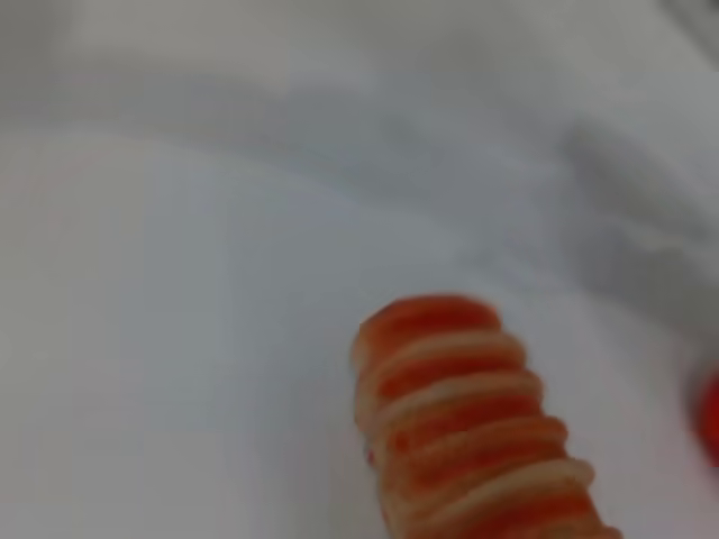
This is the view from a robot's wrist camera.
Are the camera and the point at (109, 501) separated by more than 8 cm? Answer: yep
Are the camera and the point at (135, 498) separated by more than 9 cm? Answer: yep
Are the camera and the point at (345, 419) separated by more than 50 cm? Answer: nope
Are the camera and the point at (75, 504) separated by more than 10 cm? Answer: yep
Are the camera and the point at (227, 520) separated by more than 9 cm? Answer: yep
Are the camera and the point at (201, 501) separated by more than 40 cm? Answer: nope
